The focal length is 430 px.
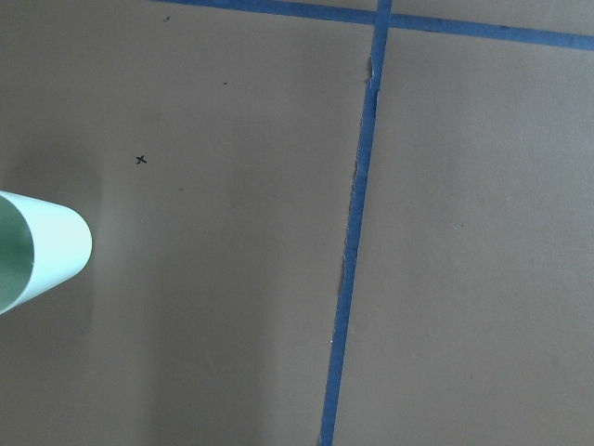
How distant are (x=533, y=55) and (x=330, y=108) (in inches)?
6.00

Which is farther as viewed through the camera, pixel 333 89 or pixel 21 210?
pixel 333 89

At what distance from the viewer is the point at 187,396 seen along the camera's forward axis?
0.327 metres

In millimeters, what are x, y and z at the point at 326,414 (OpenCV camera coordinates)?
(21, 146, 324)

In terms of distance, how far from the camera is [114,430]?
32.9 centimetres

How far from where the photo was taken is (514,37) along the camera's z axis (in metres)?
0.313

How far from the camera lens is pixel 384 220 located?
319 mm

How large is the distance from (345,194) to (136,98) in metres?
0.172

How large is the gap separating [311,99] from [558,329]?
0.821 feet

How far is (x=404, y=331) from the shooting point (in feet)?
1.053

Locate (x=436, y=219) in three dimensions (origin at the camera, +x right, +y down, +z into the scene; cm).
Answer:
(10.3, -0.1, 31.8)

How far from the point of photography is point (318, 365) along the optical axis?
0.323 meters

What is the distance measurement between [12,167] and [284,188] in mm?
208

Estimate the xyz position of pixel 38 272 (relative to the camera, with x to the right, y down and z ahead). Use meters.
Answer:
(-0.149, 0.029, 0.247)

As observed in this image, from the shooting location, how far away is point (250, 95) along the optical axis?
31.9cm

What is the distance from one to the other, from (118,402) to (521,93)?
0.381 meters

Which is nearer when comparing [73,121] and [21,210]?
[21,210]

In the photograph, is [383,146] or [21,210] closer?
[21,210]

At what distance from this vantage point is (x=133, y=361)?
1.073 ft

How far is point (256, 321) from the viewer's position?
1.062 ft
